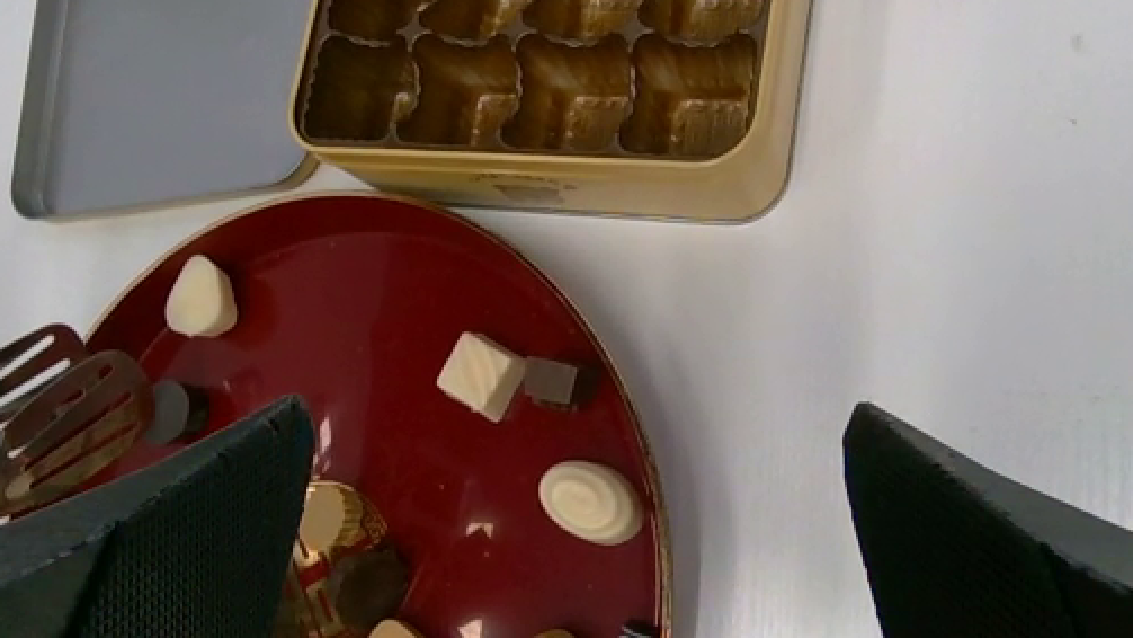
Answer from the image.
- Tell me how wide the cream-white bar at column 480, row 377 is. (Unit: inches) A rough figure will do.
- About 1 inch across.
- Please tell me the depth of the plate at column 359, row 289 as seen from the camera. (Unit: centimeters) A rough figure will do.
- That's 37 centimeters.
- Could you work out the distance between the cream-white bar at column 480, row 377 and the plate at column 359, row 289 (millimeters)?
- It comes to 80 millimeters.
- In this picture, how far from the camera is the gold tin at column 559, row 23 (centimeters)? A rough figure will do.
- Looks like 34 centimeters.
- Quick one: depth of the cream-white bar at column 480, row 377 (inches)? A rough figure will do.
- 13 inches from the camera.
